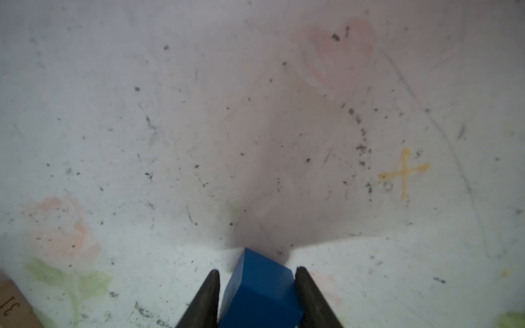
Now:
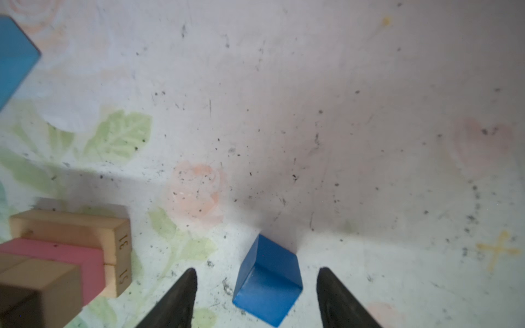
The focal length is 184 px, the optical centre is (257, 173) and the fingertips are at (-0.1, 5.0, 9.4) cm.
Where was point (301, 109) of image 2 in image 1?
[115, 94]
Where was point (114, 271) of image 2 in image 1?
out of view
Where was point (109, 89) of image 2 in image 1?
out of view
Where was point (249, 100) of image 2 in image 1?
[55, 107]
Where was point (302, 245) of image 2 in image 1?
[193, 244]
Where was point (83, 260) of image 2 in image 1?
out of view
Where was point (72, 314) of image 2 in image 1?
out of view
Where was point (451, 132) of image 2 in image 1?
[297, 53]
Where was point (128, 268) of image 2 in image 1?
[38, 326]
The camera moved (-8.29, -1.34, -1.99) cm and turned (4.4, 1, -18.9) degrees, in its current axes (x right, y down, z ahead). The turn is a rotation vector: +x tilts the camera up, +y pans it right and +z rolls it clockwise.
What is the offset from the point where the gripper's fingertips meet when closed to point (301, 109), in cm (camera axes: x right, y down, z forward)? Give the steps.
In image 1: (115, 94)
Lens distortion: small
Corrected for the turn = (115, 94) rotated by (-4.4, -1, 18.9) degrees = (146, 69)
Shift in x = 146 - 301 = -155 px
Pixels from centre = 146 - 257 = -111 px
Depth = (focal length × move right - pixels from centre × move ahead) / shift = (184 × (-8.29) - (-111) × (-1.99)) / (-155) = (-1525.36 - 220.89) / (-155) = -1746.25 / (-155) = 11.3 cm
Right of the camera ≈ 2.7 cm
Down from the camera ≈ -3.7 cm
From the fingertips = (right, down, depth) - fingertips = (2.7, -3.7, 11.3) - (-0.1, 5.0, 9.4) = (2.8, -8.7, 1.9) cm
Between the fingers? no
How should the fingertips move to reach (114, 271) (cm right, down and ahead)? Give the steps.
In image 1: out of view, so can't triangulate
Depth ≈ 12.4 cm
Right of the camera ≈ -9.6 cm
Down from the camera ≈ 6.1 cm
From the fingertips = (right, down, depth) - fingertips = (-9.6, 6.1, 12.4) - (-0.1, 5.0, 9.4) = (-9.5, 1.1, 3.0) cm
Between the fingers? no
